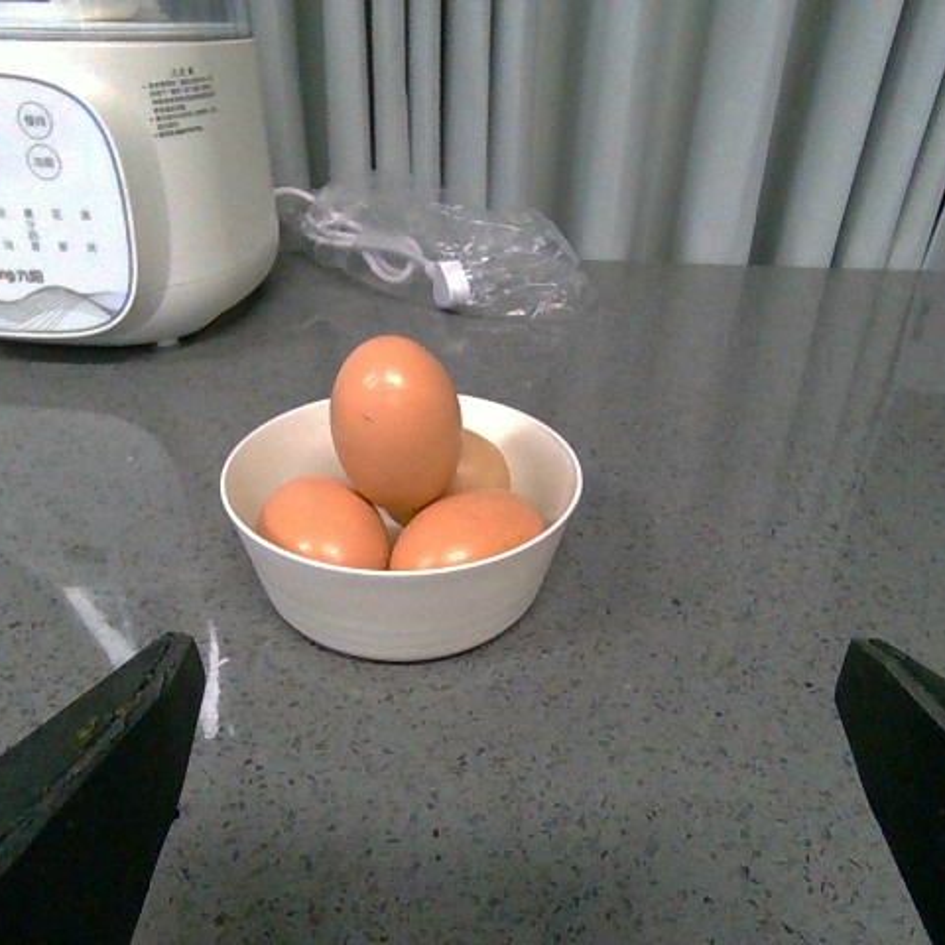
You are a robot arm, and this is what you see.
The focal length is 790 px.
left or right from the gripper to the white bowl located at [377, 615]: Left
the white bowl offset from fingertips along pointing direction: 10.1 centimetres
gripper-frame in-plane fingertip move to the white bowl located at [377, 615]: Left by 2.7 centimetres, down by 7.7 centimetres
